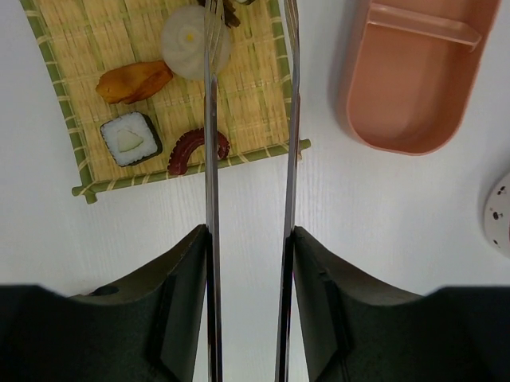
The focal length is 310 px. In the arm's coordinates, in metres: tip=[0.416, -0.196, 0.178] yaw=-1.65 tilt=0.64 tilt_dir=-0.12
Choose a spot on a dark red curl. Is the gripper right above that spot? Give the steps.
Dark red curl: pixel (191, 150)
Going straight down, the gripper lands at: (248, 175)
Offset right in the picture ≈ -0.053 m
Offset up in the picture ≈ 0.026 m
Picture right, in the arm's axes = (cos(yaw), sin(yaw)) = (cos(-1.65), sin(-1.65)) = (-0.079, -0.997)
Picture up, in the arm's axes = (-sin(yaw), cos(yaw)) = (0.997, -0.079)
Move = offset right · picture right + offset up · picture up = -0.053 · (-0.079, -0.997) + 0.026 · (0.997, -0.079) = (0.030, 0.051) m
Goal = tip + move = (0.416, -0.196) + (0.030, 0.051) = (0.446, -0.145) m
Length of the move = √(0.030² + 0.051²) = 0.059 m
Lined up (within 0.02 m)? 0.059 ≥ 0.02, so no
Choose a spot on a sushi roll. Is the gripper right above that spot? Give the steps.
Sushi roll: pixel (131, 137)
Going straight down, the gripper lands at: (248, 175)
Offset right in the picture ≈ -0.103 m
Offset up in the picture ≈ 0.039 m
Picture right, in the arm's axes = (cos(yaw), sin(yaw)) = (cos(-1.65), sin(-1.65)) = (-0.079, -0.997)
Picture up, in the arm's axes = (-sin(yaw), cos(yaw)) = (0.997, -0.079)
Move = offset right · picture right + offset up · picture up = -0.103 · (-0.079, -0.997) + 0.039 · (0.997, -0.079) = (0.047, 0.100) m
Goal = tip + move = (0.416, -0.196) + (0.047, 0.100) = (0.463, -0.096) m
Length of the move = √(0.047² + 0.100²) = 0.110 m
Lined up (within 0.02 m)? 0.110 ≥ 0.02, so no
